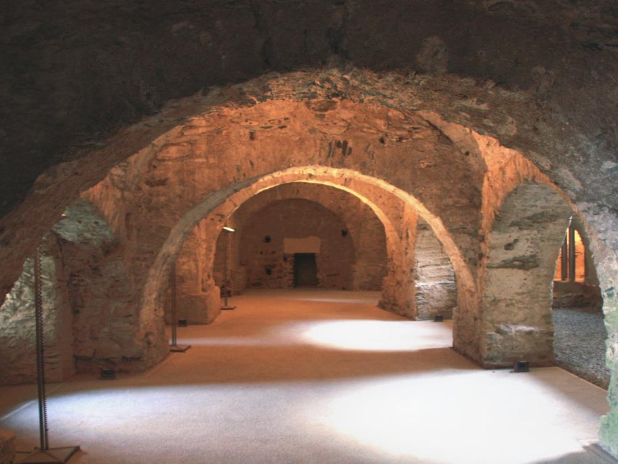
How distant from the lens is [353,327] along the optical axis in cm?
858

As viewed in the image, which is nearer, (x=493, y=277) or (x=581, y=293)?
(x=493, y=277)

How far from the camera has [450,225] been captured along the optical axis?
5938mm

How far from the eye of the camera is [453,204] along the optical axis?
5.96 metres

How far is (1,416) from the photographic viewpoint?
4.45 metres

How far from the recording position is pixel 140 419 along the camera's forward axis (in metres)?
4.41

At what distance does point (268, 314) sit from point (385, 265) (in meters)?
4.98

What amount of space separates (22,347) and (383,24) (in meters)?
4.91

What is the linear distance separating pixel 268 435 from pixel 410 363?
8.49 ft

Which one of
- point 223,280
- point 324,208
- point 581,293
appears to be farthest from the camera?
point 324,208

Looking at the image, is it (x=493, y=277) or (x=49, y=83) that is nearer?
(x=49, y=83)

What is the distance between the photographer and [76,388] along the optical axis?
5297mm

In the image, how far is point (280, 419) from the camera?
4313 millimetres

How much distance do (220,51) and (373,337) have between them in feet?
20.3

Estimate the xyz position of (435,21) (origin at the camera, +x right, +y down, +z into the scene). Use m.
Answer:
(0.49, -0.81, 2.07)

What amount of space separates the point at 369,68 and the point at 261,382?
157 inches

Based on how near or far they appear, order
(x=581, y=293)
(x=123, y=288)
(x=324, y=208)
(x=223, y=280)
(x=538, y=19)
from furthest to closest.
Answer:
(x=324, y=208), (x=223, y=280), (x=581, y=293), (x=123, y=288), (x=538, y=19)

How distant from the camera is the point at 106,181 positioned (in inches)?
198

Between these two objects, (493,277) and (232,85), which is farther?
(493,277)

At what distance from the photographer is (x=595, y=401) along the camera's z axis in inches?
181

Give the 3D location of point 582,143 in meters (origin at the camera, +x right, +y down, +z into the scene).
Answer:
(1.11, -0.36, 2.17)

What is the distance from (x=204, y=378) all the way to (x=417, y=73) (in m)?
4.35

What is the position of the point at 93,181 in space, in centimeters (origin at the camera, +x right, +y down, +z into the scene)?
(-104, -24, 262)
